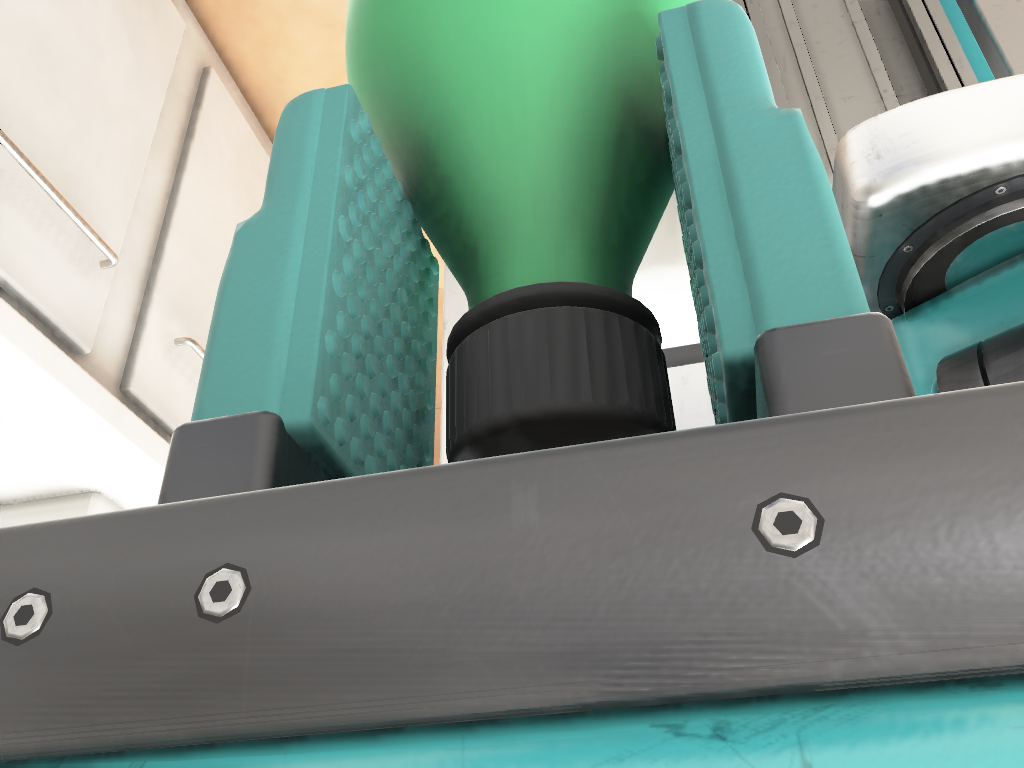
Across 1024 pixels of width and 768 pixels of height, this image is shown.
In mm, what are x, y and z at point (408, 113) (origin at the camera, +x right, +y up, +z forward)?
(-14, 37, 124)

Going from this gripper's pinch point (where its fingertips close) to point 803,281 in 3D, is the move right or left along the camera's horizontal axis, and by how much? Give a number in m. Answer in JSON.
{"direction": "right", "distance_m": 0.023}

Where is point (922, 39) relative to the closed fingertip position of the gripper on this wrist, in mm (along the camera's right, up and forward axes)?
(337, 253, 614)

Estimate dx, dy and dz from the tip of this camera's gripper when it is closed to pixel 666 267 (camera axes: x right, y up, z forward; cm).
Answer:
(14.7, 8.1, 74.0)

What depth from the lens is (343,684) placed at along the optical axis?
64 millimetres

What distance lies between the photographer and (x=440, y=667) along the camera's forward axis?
0.06 metres

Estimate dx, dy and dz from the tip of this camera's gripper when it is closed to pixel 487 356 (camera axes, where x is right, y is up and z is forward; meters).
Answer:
(-0.006, -0.029, -0.023)

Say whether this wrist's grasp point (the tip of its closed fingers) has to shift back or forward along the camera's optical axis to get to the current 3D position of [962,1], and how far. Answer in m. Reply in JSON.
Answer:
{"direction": "forward", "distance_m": 0.695}

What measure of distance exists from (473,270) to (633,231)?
0.02 m

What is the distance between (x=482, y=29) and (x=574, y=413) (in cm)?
5.4

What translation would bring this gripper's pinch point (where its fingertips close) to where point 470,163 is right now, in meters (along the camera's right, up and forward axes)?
(-0.008, -0.003, -0.010)

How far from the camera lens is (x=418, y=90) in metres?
0.12

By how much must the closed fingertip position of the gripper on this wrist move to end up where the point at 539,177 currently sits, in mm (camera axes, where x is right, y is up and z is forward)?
(1, -6, -14)

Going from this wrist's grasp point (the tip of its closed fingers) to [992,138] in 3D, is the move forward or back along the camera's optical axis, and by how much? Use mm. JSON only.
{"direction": "forward", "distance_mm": 278}

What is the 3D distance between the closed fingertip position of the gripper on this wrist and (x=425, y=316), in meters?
0.03

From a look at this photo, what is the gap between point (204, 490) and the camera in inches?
3.26

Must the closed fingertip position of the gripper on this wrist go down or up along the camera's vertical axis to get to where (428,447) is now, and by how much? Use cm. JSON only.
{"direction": "down", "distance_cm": 4.1}

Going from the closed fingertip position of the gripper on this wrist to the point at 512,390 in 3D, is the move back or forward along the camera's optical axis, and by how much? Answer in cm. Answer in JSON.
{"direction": "back", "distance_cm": 2.8}

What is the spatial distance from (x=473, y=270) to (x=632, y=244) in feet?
0.07

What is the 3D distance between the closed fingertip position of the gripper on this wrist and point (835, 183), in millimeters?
380
